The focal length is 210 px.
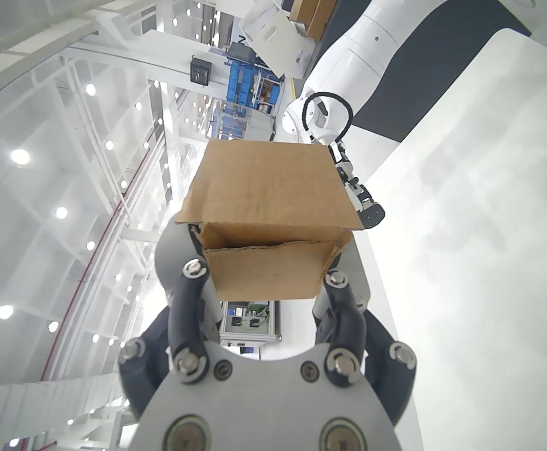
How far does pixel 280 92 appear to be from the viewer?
6.33 meters

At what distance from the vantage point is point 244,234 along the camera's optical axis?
0.09 meters

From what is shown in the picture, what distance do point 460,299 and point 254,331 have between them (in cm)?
295.8

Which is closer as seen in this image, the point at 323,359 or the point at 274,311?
the point at 323,359

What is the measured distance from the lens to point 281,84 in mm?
6322

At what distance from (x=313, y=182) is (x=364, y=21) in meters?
0.38

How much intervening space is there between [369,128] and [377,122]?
0.05m

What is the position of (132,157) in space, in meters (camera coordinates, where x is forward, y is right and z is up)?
(6.937, -4.695, 2.462)

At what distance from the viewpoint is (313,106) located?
14.78 inches

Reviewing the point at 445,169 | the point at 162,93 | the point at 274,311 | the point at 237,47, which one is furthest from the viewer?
the point at 162,93

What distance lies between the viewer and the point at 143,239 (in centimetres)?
708.5

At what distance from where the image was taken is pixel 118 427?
477.7 cm

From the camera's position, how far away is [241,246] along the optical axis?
0.10 m

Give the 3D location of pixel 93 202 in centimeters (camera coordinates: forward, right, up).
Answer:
(585.7, -515.7, 76.7)

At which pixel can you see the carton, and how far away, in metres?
(266, 201), 0.097 metres

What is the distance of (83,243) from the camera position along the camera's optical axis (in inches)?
218.37

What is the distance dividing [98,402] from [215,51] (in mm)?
11302

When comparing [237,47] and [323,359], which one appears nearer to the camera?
[323,359]
